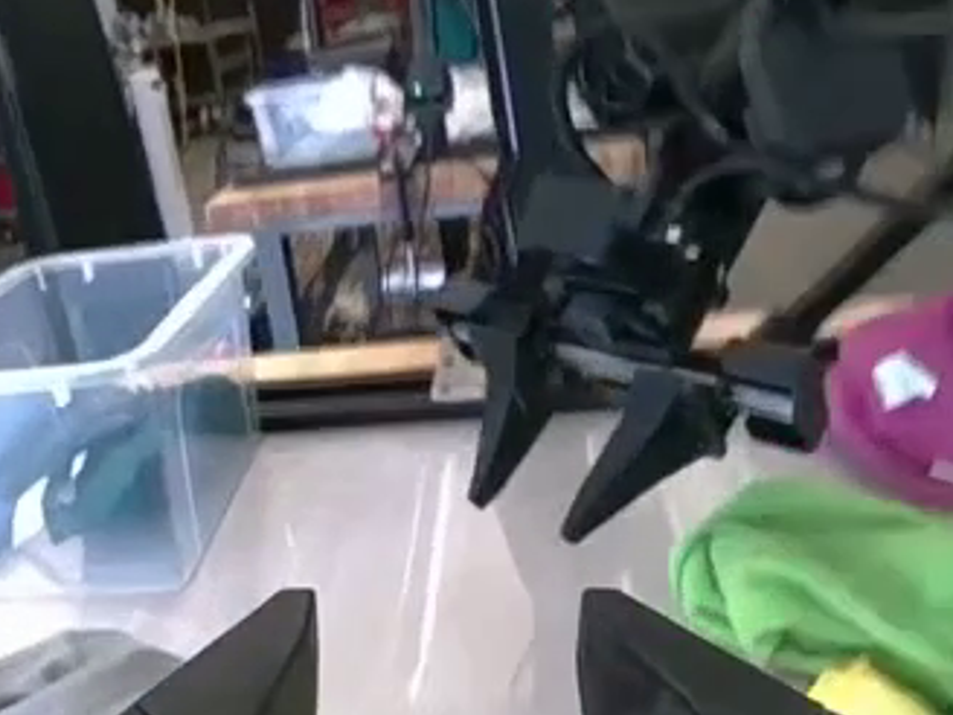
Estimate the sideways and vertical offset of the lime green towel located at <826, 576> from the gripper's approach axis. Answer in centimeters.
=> right 17.7 centimeters, then down 11.8 centimeters
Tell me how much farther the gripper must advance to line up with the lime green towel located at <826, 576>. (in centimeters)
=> 25.4 centimeters
